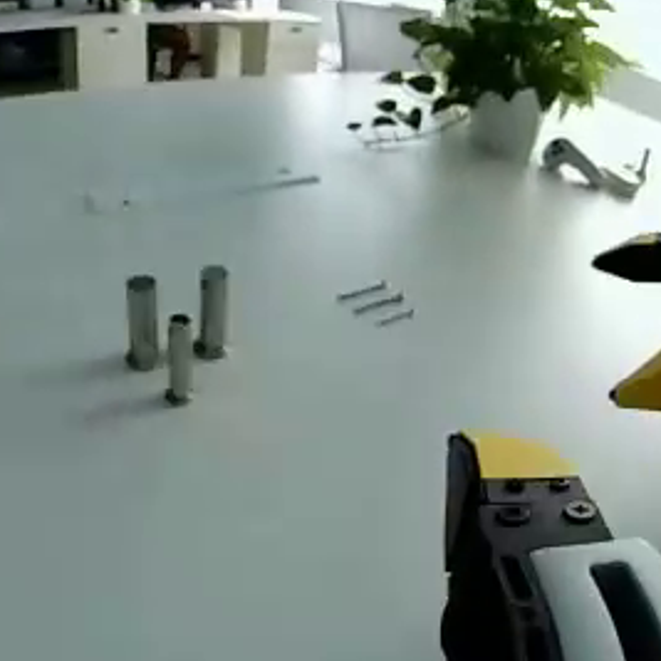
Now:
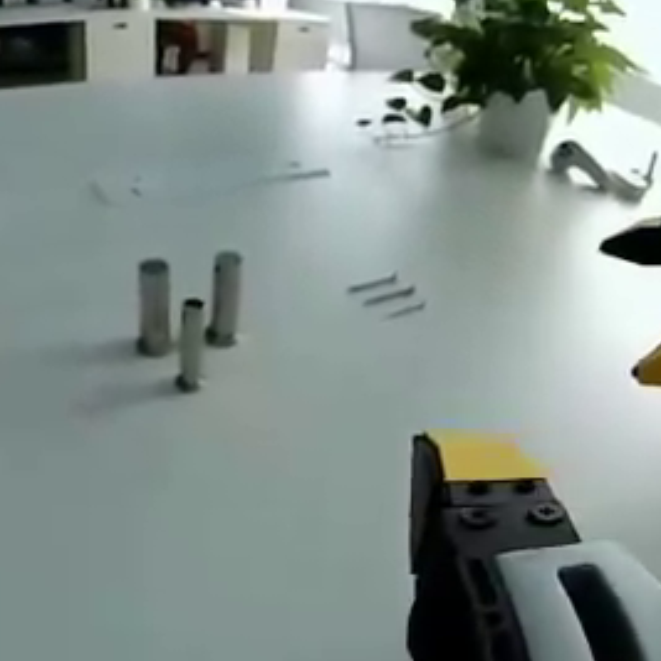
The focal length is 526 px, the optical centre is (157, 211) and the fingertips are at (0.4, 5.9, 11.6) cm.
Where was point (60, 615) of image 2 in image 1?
[48, 623]
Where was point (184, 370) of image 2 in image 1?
[173, 384]
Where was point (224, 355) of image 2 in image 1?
[213, 367]
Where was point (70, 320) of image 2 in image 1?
[61, 335]
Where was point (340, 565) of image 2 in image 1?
[333, 573]
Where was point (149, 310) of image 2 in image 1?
[138, 325]
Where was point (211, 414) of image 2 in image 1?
[203, 427]
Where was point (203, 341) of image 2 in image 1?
[191, 355]
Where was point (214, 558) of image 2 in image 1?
[205, 567]
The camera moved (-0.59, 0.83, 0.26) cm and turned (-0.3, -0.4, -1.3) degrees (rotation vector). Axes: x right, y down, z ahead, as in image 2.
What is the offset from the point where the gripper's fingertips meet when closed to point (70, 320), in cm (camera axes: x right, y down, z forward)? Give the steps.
In image 1: (61, 335)
Lens distortion: too large to triangulate
Estimated depth ~ 37.5 cm
Right of the camera ~ -6.3 cm
Down from the camera ~ 8.0 cm
Offset = (right, down, depth) - fingertips = (-6.3, 8.0, 37.5) - (0.4, 5.9, 11.6) = (-6.7, 2.1, 25.9) cm
If I closed now, would that point be between the fingertips? no
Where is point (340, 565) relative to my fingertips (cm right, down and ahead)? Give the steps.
In image 1: (333, 573)
Lens distortion: too large to triangulate
Estimated depth ~ 19.7 cm
Right of the camera ~ 8.7 cm
Down from the camera ~ 16.8 cm
Offset = (right, down, depth) - fingertips = (8.7, 16.8, 19.7) - (0.4, 5.9, 11.6) = (8.3, 10.9, 8.1) cm
If I closed now, would that point be between the fingertips? no
